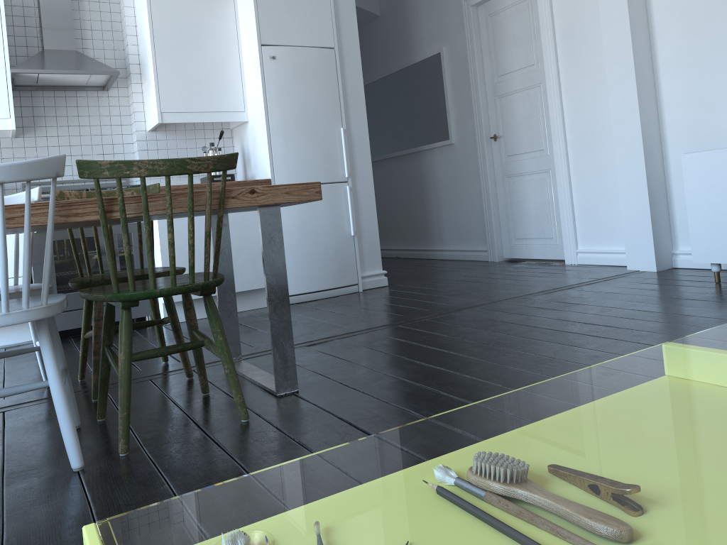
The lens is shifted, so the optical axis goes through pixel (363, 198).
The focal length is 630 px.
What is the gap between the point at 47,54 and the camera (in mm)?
4162

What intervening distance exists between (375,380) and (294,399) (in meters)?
0.30

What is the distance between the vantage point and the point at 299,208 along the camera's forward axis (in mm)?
4379

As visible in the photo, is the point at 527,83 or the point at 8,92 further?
the point at 527,83

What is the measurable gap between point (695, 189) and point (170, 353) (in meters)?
2.90

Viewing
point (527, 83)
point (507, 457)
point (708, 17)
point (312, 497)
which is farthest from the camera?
point (507, 457)

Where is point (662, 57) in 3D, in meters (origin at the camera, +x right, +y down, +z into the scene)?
(1.99, -0.93, 4.16)

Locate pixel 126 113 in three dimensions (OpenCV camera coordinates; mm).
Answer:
(-1768, -634, 4667)

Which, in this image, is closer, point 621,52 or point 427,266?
point 621,52

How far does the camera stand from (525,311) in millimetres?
3200

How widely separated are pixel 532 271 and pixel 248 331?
7.65ft

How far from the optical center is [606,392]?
6.88m

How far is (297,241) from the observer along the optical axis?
4.36 m

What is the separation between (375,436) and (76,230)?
188 inches

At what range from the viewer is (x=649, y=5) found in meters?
4.21

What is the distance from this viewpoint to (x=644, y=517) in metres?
8.29

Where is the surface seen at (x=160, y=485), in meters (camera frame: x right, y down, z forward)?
(-0.49, 0.69, 1.50)

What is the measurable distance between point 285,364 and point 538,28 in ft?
13.0

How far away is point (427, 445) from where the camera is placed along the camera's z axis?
7608 millimetres

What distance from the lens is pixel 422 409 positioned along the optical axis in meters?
1.86

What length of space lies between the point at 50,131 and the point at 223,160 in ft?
10.2

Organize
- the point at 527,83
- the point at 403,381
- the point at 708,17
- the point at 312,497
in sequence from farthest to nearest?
the point at 312,497 > the point at 527,83 > the point at 708,17 > the point at 403,381

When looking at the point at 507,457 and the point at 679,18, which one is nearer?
the point at 679,18
